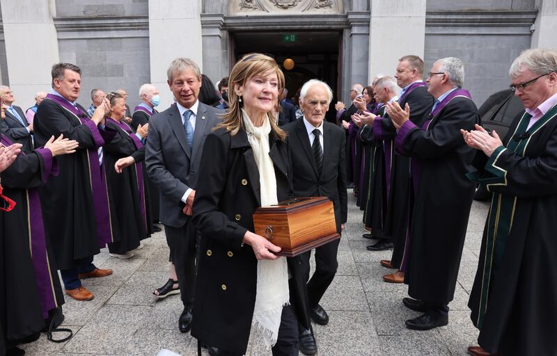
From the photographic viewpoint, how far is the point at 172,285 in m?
4.16

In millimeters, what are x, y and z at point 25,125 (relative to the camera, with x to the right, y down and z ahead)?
(-4678, -972, 7727)

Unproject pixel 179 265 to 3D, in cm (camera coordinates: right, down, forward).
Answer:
(-81, 71, 342)

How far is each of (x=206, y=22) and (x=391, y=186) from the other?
22.9ft

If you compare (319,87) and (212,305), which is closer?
(212,305)

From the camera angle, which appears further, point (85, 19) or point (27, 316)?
point (85, 19)

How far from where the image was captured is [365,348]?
3230 millimetres

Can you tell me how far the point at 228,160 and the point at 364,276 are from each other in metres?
3.14

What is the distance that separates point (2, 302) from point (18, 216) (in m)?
0.61

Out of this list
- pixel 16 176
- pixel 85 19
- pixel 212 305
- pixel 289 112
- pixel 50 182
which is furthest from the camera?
pixel 85 19

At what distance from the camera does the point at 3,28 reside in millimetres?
10602

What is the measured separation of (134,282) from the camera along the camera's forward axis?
181 inches

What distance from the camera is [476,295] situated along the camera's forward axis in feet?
9.64

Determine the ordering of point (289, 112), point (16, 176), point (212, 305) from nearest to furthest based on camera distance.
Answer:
point (212, 305)
point (16, 176)
point (289, 112)

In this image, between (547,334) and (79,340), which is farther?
(79,340)

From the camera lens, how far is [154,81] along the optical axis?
1022 cm

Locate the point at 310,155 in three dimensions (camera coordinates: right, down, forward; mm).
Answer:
(257, -179, 3312)

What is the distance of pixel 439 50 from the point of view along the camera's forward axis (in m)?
10.0

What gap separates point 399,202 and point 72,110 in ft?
12.1

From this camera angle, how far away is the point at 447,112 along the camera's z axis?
337cm

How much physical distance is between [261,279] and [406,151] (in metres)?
1.97

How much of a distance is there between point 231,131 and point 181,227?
5.04 feet

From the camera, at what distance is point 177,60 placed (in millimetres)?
3326
